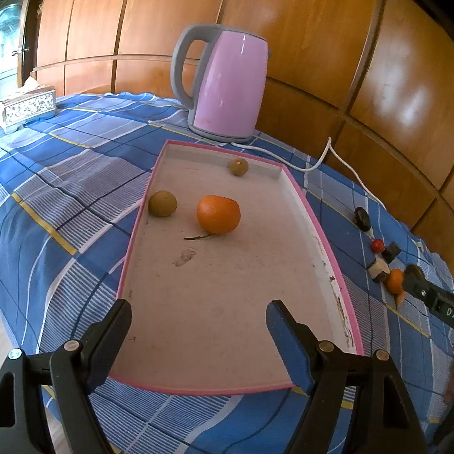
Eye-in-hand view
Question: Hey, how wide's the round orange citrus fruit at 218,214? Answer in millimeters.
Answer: about 42 mm

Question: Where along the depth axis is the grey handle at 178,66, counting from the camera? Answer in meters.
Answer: about 0.291 m

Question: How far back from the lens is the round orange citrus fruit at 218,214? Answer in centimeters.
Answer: about 19.2 cm

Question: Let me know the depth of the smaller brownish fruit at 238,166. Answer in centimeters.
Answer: about 29.4 cm

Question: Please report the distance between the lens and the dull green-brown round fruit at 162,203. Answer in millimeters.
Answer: about 207 mm

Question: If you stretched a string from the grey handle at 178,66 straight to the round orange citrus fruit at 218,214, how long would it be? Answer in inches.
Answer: about 12.5 in

